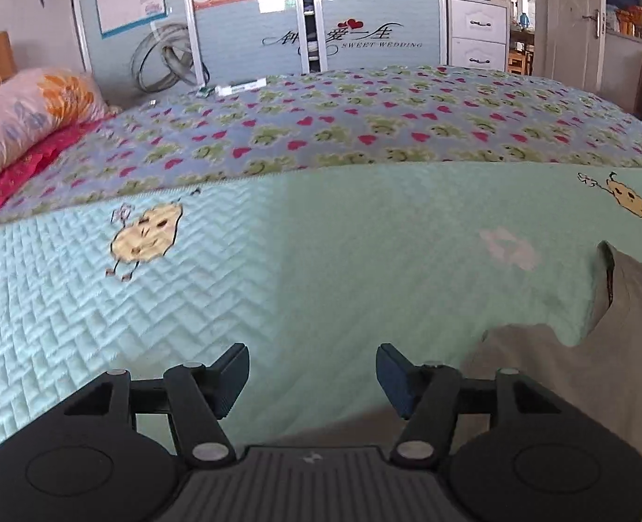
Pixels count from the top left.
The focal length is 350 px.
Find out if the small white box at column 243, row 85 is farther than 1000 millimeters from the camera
No.

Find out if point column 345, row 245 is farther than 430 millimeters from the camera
No.

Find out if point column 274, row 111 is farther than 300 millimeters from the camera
Yes.

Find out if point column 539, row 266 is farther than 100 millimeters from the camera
Yes.

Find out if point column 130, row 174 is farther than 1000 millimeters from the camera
No.

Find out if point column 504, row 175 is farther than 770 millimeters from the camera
No.

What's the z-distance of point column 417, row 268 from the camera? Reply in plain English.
246 millimeters from the camera.

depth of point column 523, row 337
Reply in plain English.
It's 177 millimeters away.

